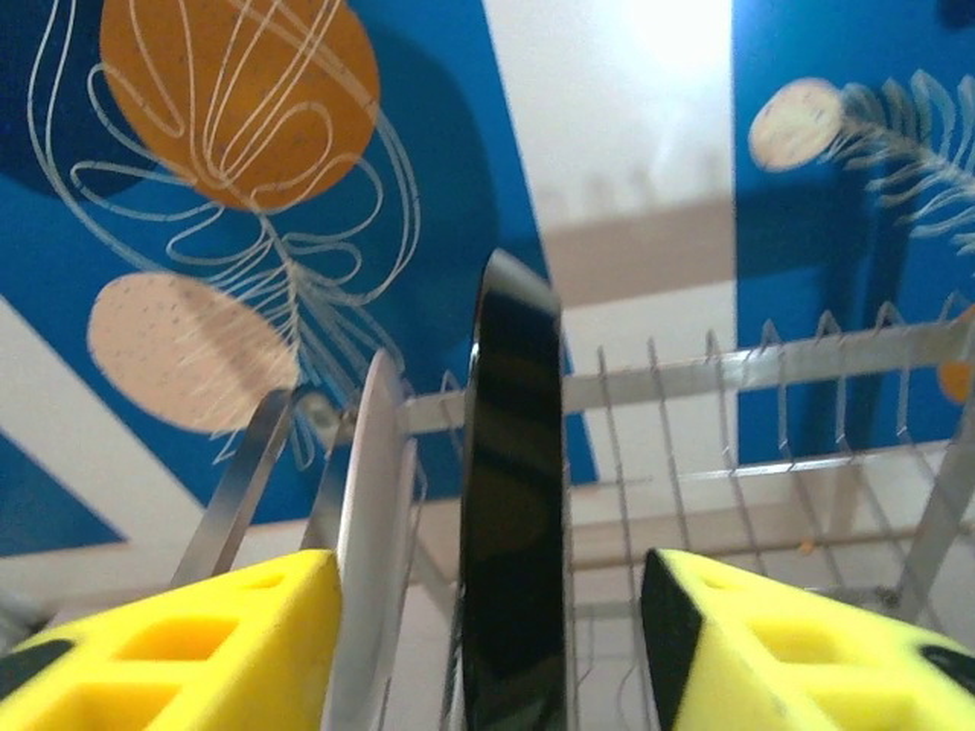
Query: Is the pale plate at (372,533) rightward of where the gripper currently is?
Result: No.
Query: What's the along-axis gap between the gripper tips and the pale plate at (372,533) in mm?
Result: 83 millimeters or so.
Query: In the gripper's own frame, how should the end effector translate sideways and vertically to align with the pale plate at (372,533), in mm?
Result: Move the gripper 39 millimeters left and 67 millimeters down.
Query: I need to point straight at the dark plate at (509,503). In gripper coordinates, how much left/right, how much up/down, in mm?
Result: Go 4 millimeters right and 25 millimeters down.
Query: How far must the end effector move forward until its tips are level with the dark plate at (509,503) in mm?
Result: I'd say 48 millimeters.
